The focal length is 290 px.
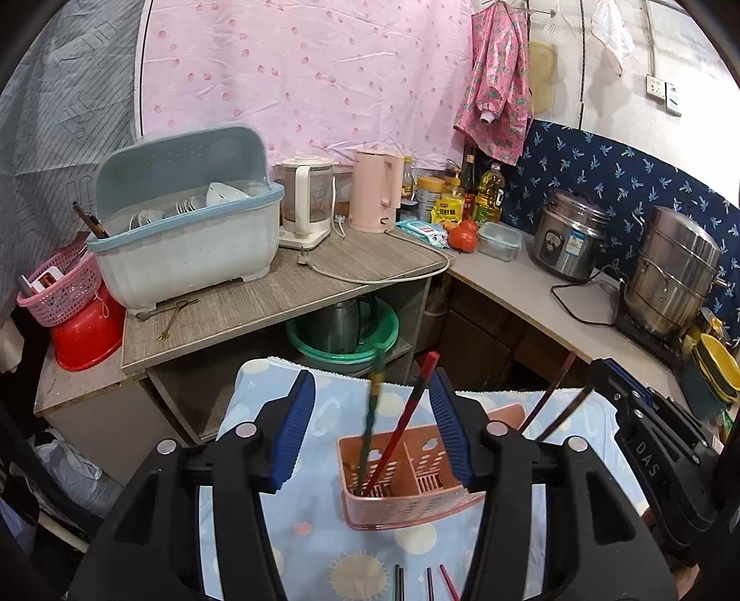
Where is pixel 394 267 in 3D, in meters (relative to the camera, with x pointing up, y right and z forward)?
(0.077, 0.055, 0.668)

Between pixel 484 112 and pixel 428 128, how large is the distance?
23.8 centimetres

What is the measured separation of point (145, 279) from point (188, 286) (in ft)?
0.308

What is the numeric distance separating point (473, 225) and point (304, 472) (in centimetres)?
85.0

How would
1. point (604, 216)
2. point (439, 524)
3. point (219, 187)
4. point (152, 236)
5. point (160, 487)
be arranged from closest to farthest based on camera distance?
point (160, 487) → point (439, 524) → point (152, 236) → point (219, 187) → point (604, 216)

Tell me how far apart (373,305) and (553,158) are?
0.928m

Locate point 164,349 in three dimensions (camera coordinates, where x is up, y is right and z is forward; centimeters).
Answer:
(-8.1, -34.0, 37.4)

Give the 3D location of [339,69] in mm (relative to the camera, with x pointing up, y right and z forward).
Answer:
(667, -90, 619)

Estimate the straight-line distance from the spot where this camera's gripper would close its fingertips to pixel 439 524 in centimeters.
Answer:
27.8

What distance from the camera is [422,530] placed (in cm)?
24.9

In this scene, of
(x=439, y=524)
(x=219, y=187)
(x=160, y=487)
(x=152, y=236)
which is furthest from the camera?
(x=219, y=187)

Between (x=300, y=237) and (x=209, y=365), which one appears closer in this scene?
(x=300, y=237)

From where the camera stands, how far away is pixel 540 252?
800mm

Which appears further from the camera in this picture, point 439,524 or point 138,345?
point 138,345

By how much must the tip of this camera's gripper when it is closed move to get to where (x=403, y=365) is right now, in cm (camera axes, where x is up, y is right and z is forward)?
(-20.1, 11.6, 86.8)

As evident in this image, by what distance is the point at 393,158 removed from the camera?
2.291ft

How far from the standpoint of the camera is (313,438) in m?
0.334

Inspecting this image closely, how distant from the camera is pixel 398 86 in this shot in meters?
0.769

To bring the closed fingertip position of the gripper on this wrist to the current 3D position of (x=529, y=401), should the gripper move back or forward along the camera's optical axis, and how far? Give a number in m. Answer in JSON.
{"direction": "forward", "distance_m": 0.278}

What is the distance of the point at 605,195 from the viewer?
2.413 feet

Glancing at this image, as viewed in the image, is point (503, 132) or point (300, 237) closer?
point (300, 237)

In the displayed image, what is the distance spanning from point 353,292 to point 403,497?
1.423ft

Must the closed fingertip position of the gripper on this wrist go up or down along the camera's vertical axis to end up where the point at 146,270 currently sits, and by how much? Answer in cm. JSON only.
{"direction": "up", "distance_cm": 8.7}

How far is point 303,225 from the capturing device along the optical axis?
67.6cm

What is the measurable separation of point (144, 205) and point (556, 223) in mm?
1131

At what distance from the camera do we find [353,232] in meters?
0.827

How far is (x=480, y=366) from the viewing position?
910mm
